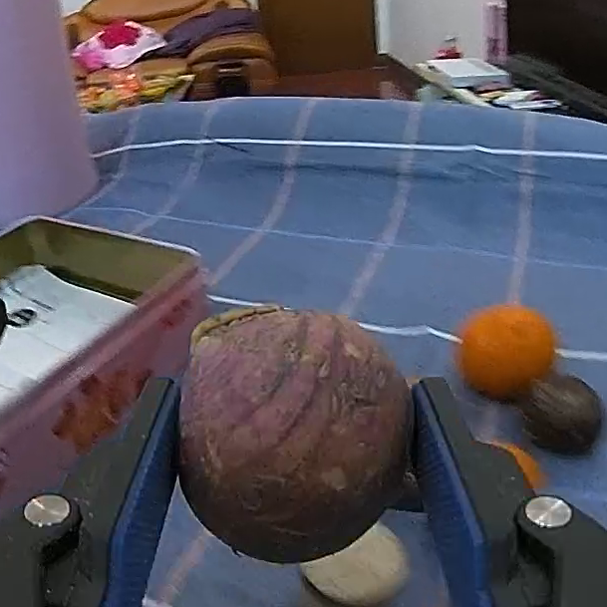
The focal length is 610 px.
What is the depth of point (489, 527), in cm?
6.9
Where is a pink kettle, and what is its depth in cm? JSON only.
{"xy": [15, 152], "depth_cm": 46.8}
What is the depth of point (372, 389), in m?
0.10
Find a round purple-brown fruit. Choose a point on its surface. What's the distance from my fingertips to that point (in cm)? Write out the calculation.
Where the fingertips would meet: pixel (295, 402), depth: about 12.9 cm
Round purple-brown fruit: pixel (292, 409), depth: about 9.5 cm
Forward = object depth - fingertip depth = 9.5 - 12.9 = -3.4 cm
Right of the fingertips: about -0.1 cm
Down from the fingertips: about -0.9 cm
Straight-line distance = sqrt(forward^2 + right^2 + down^2) = sqrt((-3.4)^2 + (-0.1)^2 + (-0.9)^2) = 3.5 cm
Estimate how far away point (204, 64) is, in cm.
325.0
